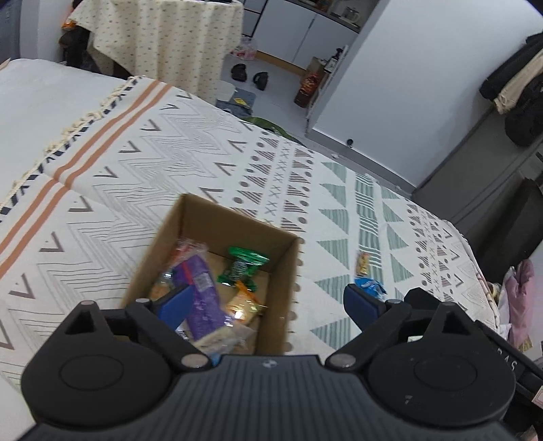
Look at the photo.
Can you see whether the purple packet seen at column 204, row 299 or the cardboard box seen at column 278, row 282 is farther from the camera?
cardboard box
Answer this for the image: the green wrapper seen at column 243, row 263 closer to the camera than the patterned bed cover seen at column 170, row 163?
yes
The point at column 338, row 157 is how far from the camera? Give it in centimeters. No need to be exact.
155
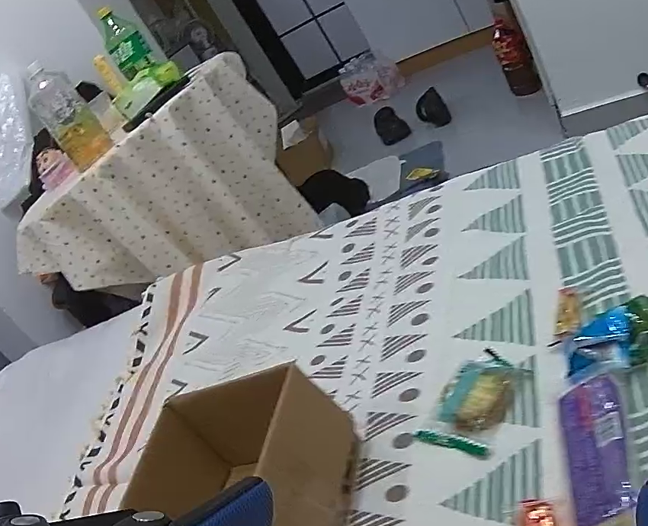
Can you see whether the green stick seen at column 452, row 444 or the purple bar seen at column 592, row 444 is farther from the camera?
green stick
Answer this for the image: the point at column 555, row 76 closer to the camera than the small yellow packet seen at column 568, row 309?
no
The blue-and-green packet seen at column 627, row 330 is how far from the camera? Give it in centimeters. No need to be exact.
34
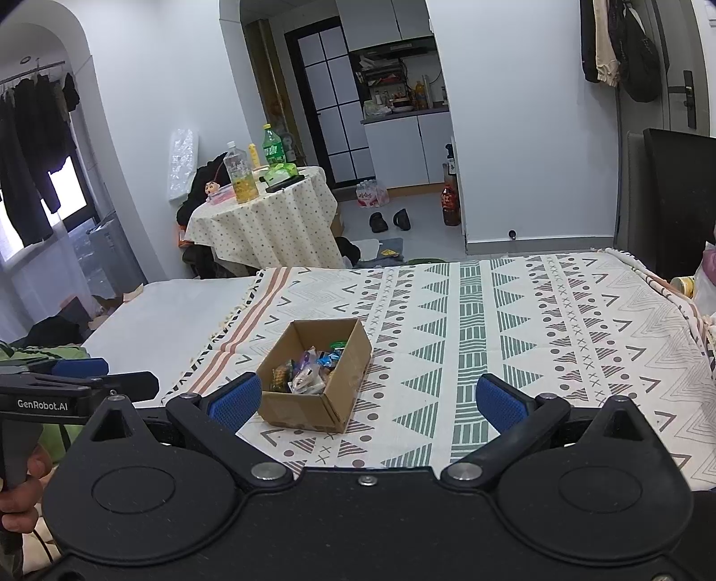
Can you see whether the small open cardboard box seen at column 313, row 411 or the point at column 621, row 275 is farther from the camera?
point at column 621, row 275
Answer this for the image: the point at column 475, row 89 closer to the camera than the point at column 190, row 345?
no
The point at column 138, row 166 is how far from the camera? Give it in centimeters. No need to be exact.
145
